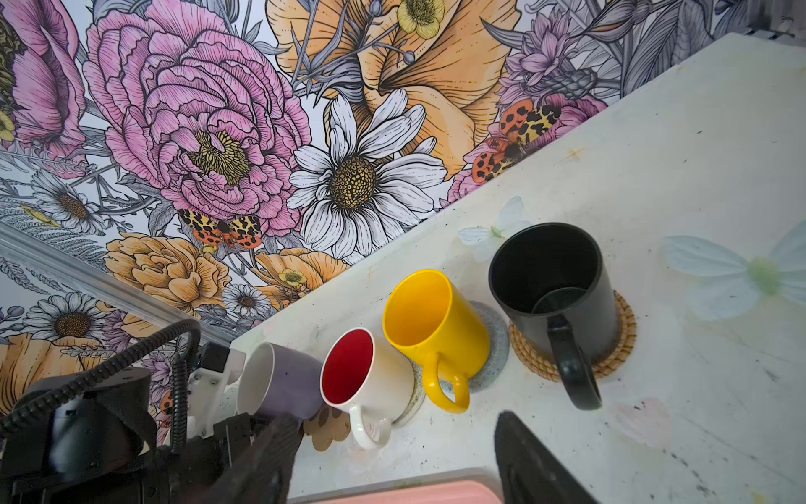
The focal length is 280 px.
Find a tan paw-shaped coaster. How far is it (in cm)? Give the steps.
Position in the image: (328, 429)
Opposite edges: (318, 412), (338, 442)
Apparent span = sqrt((338 - 318)^2 + (442 - 412)^2) = 36 px
Physical span: about 5.4 cm
Depth = focal length * physical span / apparent span = 280 * 5.4 / 36 = 42.0 cm
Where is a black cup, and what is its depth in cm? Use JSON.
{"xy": [555, 280], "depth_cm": 27.6}
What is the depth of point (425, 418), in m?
0.323
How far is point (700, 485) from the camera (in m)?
0.180
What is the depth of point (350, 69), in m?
0.396
